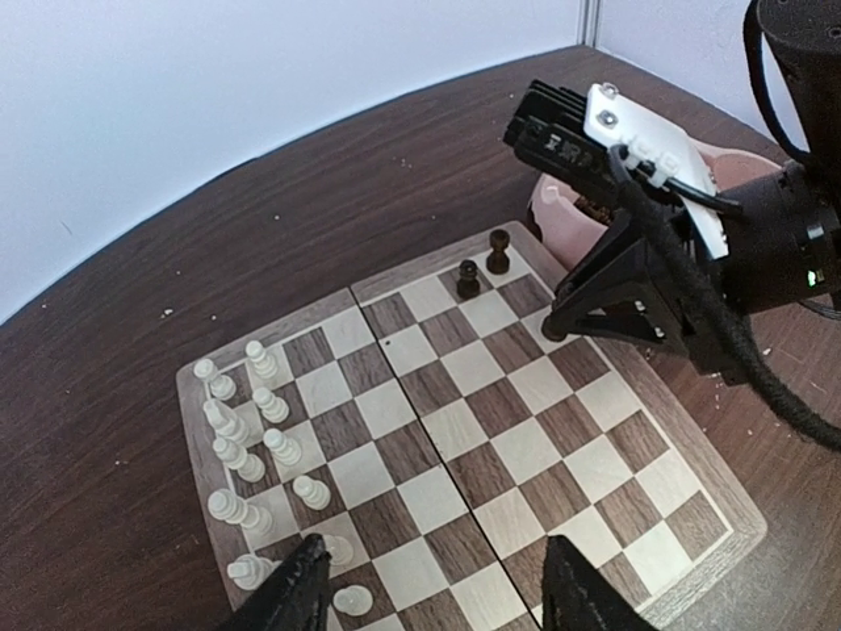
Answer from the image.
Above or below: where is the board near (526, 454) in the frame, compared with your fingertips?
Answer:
Above
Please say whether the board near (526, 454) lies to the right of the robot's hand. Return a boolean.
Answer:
True
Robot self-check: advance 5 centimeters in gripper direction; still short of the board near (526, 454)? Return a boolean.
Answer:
True
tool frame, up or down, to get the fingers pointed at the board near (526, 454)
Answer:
Down
